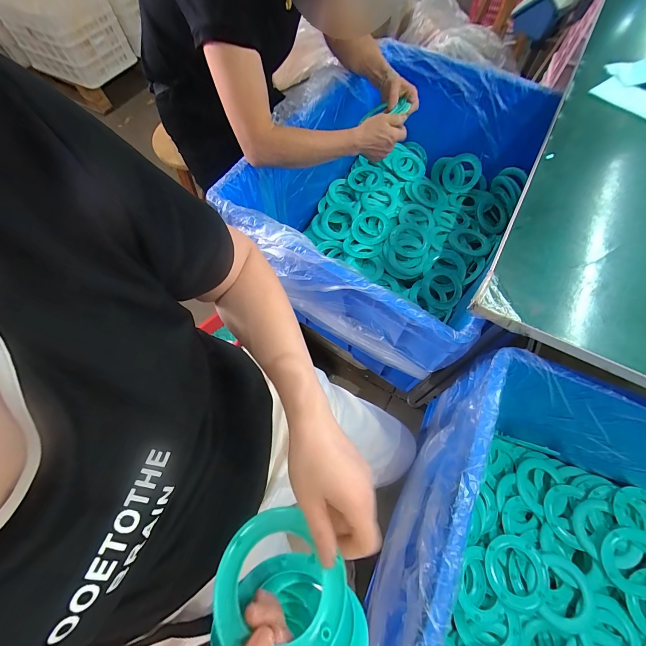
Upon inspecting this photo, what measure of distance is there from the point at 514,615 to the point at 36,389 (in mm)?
777

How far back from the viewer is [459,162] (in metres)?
0.885

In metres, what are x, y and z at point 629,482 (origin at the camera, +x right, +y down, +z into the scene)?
(0.602, 0.314, 0.594)

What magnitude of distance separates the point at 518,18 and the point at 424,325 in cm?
127.0

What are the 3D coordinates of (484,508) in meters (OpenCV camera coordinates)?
(0.327, 0.377, 0.612)

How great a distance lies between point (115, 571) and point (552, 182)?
26.86 inches

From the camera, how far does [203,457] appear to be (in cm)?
28.9

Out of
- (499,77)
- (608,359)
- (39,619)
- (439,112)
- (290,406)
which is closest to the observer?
(39,619)

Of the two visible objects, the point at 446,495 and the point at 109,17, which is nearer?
the point at 446,495

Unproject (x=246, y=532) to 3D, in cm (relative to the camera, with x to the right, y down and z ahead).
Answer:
(-6.8, 18.6, 26.9)

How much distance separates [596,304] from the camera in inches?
15.20

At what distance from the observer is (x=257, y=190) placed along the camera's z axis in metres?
0.641

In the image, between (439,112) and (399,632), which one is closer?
(399,632)

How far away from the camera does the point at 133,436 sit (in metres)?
0.190

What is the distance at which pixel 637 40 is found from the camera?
1.604 metres

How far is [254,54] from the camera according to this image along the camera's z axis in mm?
486

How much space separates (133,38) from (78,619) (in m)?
2.251

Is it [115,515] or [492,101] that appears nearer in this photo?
[115,515]

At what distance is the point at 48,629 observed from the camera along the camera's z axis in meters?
0.155

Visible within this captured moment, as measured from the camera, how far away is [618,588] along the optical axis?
54.3cm

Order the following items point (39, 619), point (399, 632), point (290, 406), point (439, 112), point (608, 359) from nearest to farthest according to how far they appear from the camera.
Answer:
point (39, 619) → point (290, 406) → point (608, 359) → point (399, 632) → point (439, 112)

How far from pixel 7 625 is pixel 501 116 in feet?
3.665

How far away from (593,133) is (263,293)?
685 millimetres
